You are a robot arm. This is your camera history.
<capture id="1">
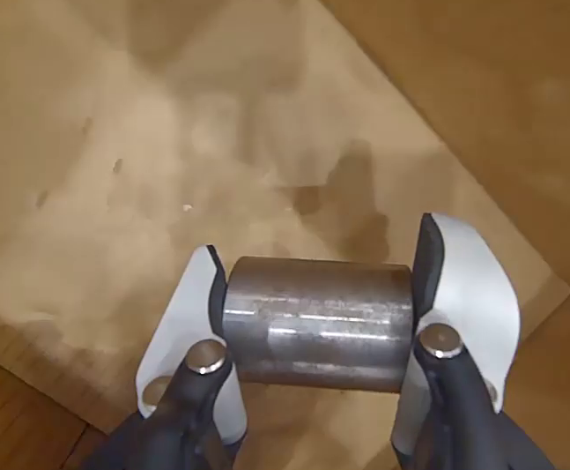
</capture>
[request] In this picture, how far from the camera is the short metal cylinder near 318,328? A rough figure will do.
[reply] 4 in
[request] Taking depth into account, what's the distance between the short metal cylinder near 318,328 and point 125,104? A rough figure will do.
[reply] 5 in
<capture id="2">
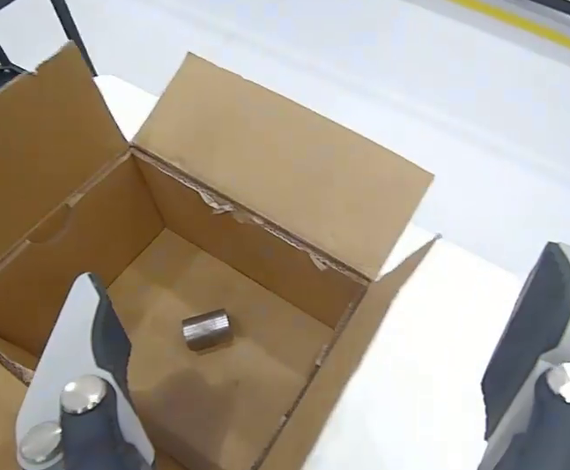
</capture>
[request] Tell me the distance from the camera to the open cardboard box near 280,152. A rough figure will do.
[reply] 17 in
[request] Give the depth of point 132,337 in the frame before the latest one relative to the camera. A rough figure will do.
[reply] 8 in
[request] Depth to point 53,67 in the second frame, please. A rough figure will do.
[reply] 15 in
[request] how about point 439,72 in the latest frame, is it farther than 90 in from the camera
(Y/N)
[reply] N
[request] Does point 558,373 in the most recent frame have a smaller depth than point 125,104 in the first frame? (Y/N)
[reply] Y
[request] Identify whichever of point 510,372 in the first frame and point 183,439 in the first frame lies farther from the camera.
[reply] point 510,372 in the first frame
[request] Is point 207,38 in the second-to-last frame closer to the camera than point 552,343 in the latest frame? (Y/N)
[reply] N
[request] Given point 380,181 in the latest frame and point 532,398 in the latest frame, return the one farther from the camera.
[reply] point 380,181 in the latest frame
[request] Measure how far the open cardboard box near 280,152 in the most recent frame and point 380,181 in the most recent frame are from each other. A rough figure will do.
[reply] 4 in
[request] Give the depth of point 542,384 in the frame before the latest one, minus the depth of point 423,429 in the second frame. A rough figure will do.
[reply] -11 in
